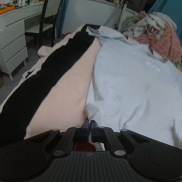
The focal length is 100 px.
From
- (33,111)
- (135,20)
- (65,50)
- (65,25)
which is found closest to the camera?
(33,111)

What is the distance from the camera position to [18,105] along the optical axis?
0.21 metres

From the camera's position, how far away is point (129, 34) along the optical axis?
1.10 m

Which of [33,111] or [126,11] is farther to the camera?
[126,11]

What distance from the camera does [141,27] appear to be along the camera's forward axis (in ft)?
3.20

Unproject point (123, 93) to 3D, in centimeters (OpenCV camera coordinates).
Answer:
(10.6, 0.6, 32.9)

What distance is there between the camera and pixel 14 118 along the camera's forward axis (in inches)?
7.29

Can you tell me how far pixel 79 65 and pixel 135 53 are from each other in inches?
13.96

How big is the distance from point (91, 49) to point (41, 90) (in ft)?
0.91

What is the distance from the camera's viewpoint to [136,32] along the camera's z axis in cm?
104.3

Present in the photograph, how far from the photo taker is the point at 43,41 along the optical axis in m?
1.54

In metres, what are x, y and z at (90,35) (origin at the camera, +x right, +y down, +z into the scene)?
(-0.002, -0.286, 0.481)

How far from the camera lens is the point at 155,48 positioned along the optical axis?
3.088 feet

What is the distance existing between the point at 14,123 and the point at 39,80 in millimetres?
133

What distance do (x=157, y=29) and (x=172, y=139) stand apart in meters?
1.21

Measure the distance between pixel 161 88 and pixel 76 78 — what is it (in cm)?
37.9

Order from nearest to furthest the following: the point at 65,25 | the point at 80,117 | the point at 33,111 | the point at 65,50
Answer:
the point at 33,111 < the point at 80,117 < the point at 65,50 < the point at 65,25

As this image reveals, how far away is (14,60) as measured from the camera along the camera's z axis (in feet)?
2.90

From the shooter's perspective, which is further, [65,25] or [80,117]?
[65,25]

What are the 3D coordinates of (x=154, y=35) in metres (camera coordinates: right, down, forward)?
(0.756, -0.685, 0.955)

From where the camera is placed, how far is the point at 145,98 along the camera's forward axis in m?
0.34

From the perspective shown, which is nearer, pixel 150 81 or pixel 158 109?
pixel 158 109

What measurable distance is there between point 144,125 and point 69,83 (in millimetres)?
253
